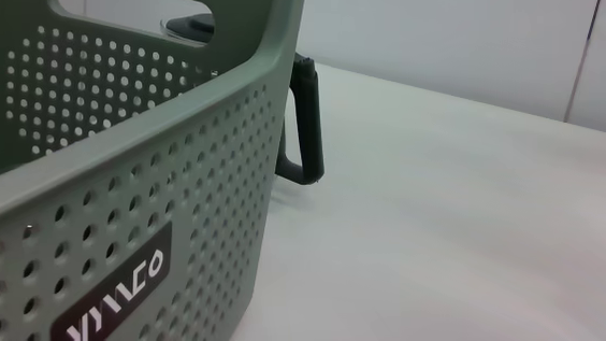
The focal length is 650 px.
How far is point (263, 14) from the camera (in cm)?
34.5
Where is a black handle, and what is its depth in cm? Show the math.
Location: (306, 121)
Edges: (297, 183), (315, 70)
Apparent size = √((315 − 297)² + (183 − 70)²) = 114 px
True size ≈ 8.4 cm
Distance = focal length × true size ÷ apparent size = 650 × 8.4 ÷ 114 = 47.9 cm
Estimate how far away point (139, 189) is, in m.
0.19
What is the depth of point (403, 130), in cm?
66.6
